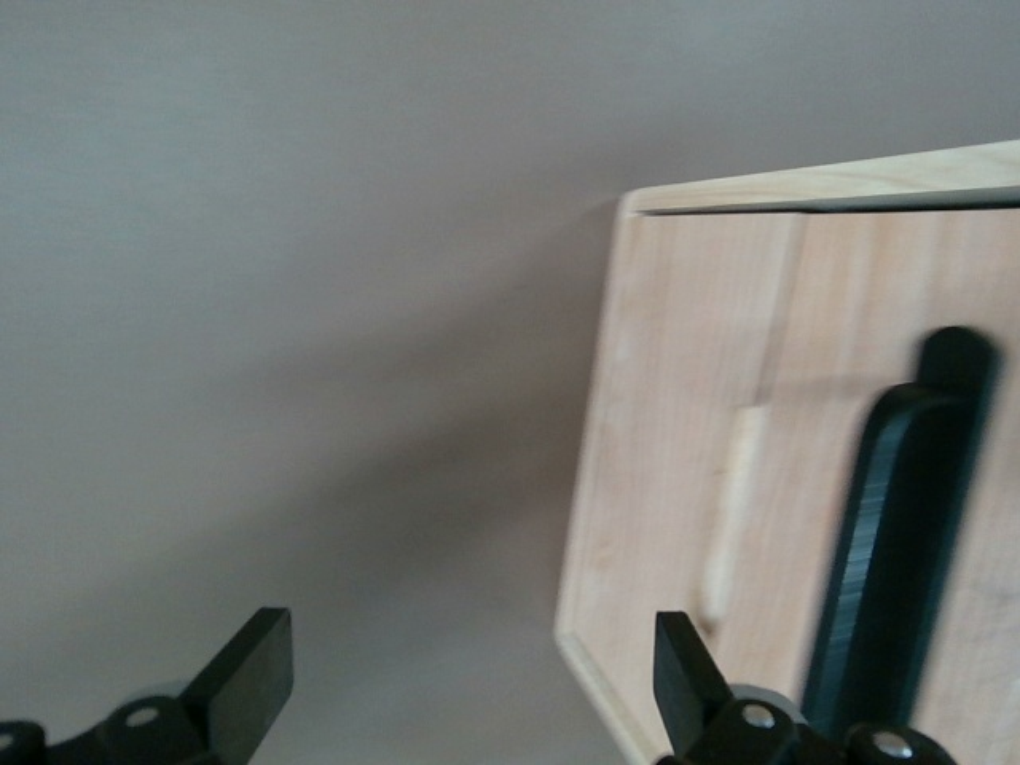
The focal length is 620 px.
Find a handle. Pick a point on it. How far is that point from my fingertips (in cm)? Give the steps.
Where the fingertips would meet: pixel (468, 588), depth ≈ 16.3 cm
Handle: pixel (921, 429), depth ≈ 20.0 cm
Ahead = object depth - fingertip depth = 20.0 - 16.3 = 3.7 cm
Right of the fingertips ≈ 14.5 cm
Down from the fingertips ≈ -4.0 cm
Total distance = sqrt(ahead^2 + right^2 + down^2) = sqrt(3.7^2 + 14.5^2 + (-4.0)^2) = 15.5 cm
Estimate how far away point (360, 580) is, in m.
0.42
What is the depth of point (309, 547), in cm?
40.3
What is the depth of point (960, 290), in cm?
20.9
